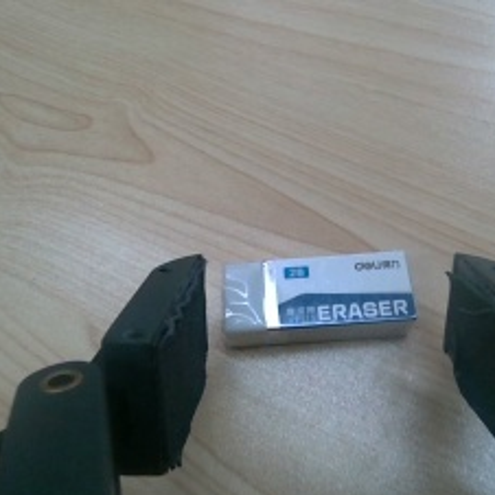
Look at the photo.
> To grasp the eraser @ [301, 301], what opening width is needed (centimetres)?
2.0 centimetres
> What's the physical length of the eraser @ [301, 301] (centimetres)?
4.2 centimetres
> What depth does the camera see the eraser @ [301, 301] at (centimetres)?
10.7 centimetres
